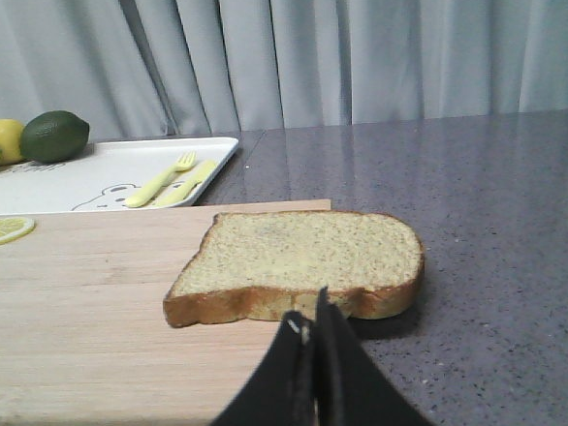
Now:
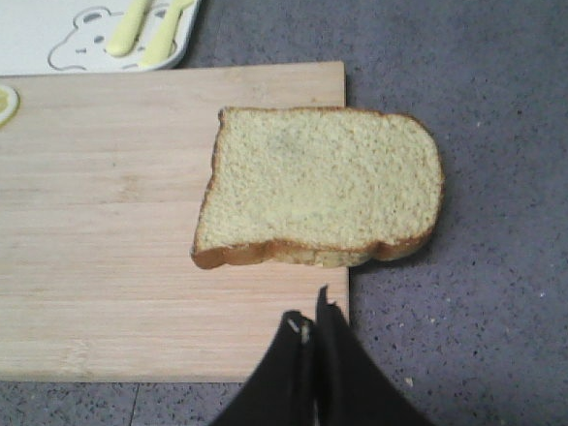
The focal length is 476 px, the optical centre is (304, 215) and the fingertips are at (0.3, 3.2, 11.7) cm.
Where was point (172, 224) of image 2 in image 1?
[150, 297]
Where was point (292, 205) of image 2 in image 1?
[273, 265]
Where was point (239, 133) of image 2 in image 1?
[231, 226]
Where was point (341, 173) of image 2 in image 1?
[323, 246]
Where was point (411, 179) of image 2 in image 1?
[391, 250]
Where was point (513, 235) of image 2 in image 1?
[503, 313]
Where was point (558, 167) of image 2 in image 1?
[539, 265]
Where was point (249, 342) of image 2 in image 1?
[212, 385]
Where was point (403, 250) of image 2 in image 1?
[385, 299]
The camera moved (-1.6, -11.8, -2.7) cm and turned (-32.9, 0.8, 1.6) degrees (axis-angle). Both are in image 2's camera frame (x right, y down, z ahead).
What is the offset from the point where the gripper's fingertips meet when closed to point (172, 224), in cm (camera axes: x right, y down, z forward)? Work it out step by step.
Match in image 1: (150, 297)
Lens distortion: small
With the camera's turn undone = (150, 297) rotated by (32.9, -0.8, -1.6) degrees = (130, 16)
Disparity in y = 16 - 224 = -208 px
Pixels from centre = 16 - 215 = -199 px
Depth = (focal length · move down - pixels from centre · move ahead) / disparity = (476 · (-11.8) - (-199) · (-2.7)) / (-208) = (-5616.8 - 537.3) / (-208) = -6154.1 / (-208) = 29.6 cm
Right of the camera = (x - centre x) · depth / focal length = (172 - 304) · 29.6 / 476 = -8.2 cm
Down from the camera = (y - centre y) · depth / focal length = (224 - 215) · 29.6 / 476 = 0.6 cm
Offset = (right, down, depth) - fingertips = (-8.2, 0.6, 29.6) - (0.3, 3.2, 11.7) = (-8.5, -2.6, 17.9) cm
Is that point where the fingertips would close? no
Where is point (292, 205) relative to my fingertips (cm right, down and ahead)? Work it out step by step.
Match in image 1: (273, 265)
Lens distortion: small
With the camera's turn undone = (273, 265) rotated by (32.9, -0.8, -1.6) degrees = (260, -25)
Disparity in y = -25 - 205 = -230 px
Pixels from centre = -25 - 215 = -240 px
Depth = (focal length · move down - pixels from centre · move ahead) / disparity = (476 · (-11.8) - (-240) · (-2.7)) / (-230) = (-5616.8 - 648) / (-230) = -6264.8 / (-230) = 27.2 cm
Right of the camera = (x - centre x) · depth / focal length = (292 - 304) · 27.2 / 476 = -0.7 cm
Down from the camera = (y - centre y) · depth / focal length = (205 - 215) · 27.2 / 476 = -0.6 cm
Offset = (right, down, depth) - fingertips = (-0.7, -0.6, 27.2) - (0.3, 3.2, 11.7) = (-1.0, -3.8, 15.5) cm
Is that point where the fingertips would close? no
